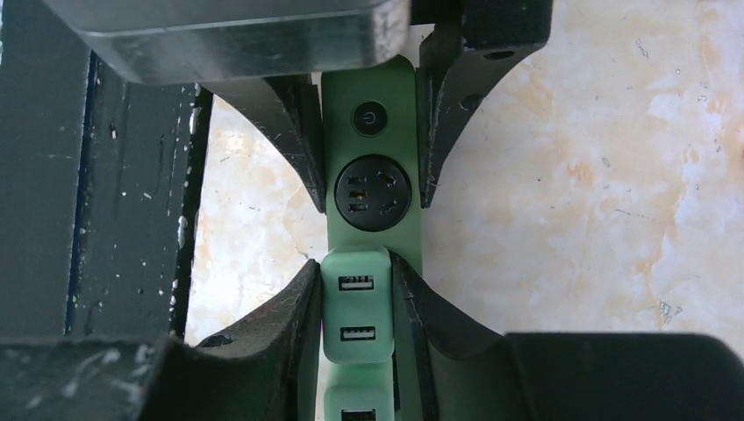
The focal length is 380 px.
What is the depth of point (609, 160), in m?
0.202
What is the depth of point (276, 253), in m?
0.216
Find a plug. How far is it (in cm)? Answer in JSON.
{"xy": [373, 184], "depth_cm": 17.7}
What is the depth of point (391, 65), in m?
0.174
